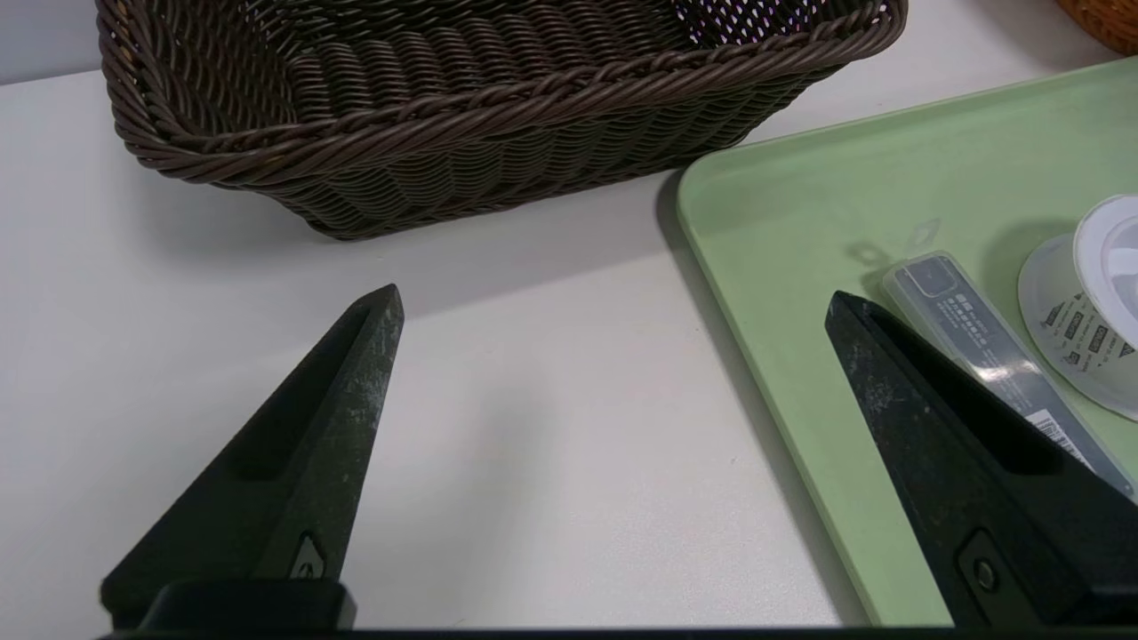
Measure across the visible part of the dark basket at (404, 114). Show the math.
Actual span ≈ 25.5 cm
Edges: (115, 119), (764, 119)
Span in pixels = 764 - 115 = 649 px
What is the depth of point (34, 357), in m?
0.252
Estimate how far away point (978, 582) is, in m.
0.077
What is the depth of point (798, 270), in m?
0.283
